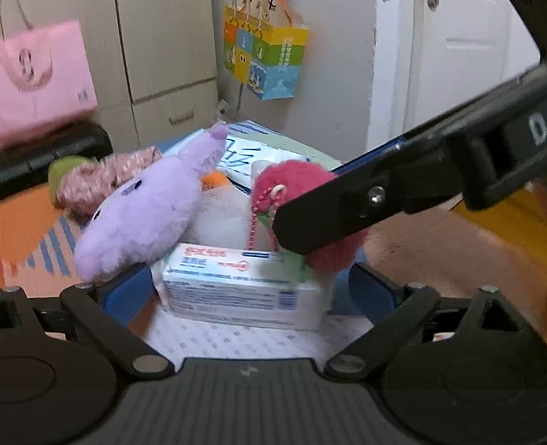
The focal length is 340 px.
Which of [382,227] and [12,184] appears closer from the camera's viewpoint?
[382,227]

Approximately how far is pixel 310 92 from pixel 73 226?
2.450ft

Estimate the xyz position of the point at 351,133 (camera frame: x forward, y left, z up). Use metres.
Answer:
(0.805, -0.198, 0.219)

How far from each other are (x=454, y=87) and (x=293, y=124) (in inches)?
20.80

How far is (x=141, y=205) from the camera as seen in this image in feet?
0.471

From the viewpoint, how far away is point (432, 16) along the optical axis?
656 millimetres

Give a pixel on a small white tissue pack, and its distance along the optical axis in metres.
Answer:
[243, 293], 0.150 metres

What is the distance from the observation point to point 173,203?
15.1cm

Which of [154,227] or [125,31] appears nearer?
[154,227]

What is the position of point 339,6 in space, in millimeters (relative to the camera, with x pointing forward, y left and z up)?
(650, -162, 490)

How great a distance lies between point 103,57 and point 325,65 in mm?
646

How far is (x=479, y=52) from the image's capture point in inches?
34.93

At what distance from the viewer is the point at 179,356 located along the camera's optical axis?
0.159 meters

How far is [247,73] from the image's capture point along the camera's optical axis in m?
0.844

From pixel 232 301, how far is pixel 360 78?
697 mm

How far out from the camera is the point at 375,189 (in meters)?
0.097

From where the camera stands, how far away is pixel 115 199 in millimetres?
146

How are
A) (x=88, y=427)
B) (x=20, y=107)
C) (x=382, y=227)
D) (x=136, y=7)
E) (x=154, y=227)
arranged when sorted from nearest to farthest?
1. (x=88, y=427)
2. (x=154, y=227)
3. (x=382, y=227)
4. (x=20, y=107)
5. (x=136, y=7)
